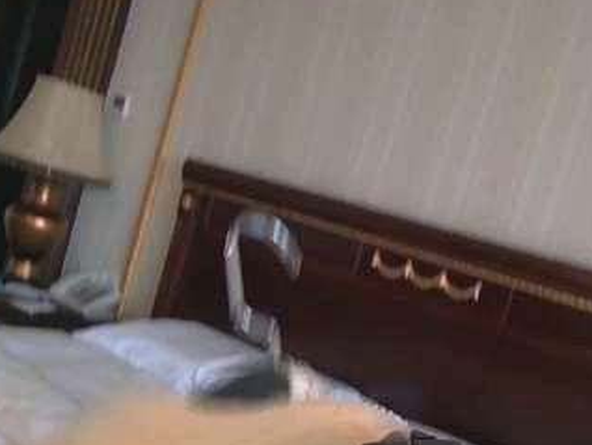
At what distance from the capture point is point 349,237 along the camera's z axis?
2.201 m

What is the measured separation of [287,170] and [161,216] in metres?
0.567

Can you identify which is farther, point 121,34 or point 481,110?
point 121,34

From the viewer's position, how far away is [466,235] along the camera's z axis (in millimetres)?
1987

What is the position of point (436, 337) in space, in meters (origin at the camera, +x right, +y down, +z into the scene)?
(0.390, 0.319, 1.989)

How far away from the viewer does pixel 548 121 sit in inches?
77.17

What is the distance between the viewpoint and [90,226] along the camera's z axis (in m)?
2.953

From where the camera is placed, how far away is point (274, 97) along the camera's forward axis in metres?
2.516

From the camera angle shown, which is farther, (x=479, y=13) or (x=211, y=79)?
(x=211, y=79)

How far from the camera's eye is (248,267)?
7.898 feet

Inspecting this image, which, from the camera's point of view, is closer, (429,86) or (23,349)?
(23,349)

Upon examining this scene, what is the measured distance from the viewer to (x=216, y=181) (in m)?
2.525

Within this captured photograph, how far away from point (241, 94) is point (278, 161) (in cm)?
30.4

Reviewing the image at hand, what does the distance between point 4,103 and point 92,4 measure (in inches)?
38.49

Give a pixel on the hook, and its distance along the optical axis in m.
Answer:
(263, 228), 2.391 m

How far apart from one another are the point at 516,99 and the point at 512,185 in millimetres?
241

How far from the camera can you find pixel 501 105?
6.713 ft

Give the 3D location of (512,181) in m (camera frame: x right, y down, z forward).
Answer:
(0.599, -0.113, 1.992)
